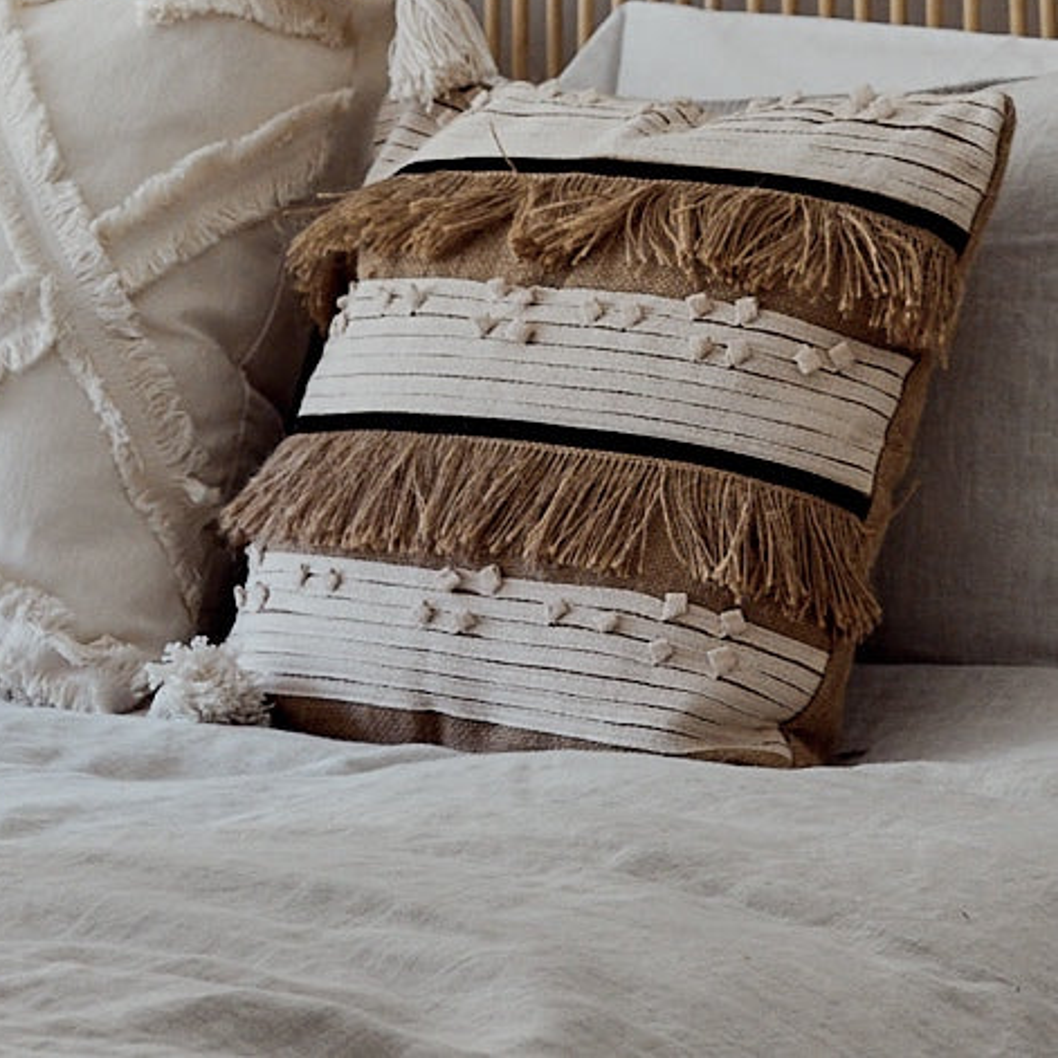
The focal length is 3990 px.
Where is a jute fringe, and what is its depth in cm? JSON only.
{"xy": [643, 234], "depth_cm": 250.3}
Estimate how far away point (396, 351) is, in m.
2.543
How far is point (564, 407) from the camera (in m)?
2.456
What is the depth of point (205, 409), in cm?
268.5
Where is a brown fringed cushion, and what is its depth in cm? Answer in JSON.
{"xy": [612, 423], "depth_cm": 243.9}
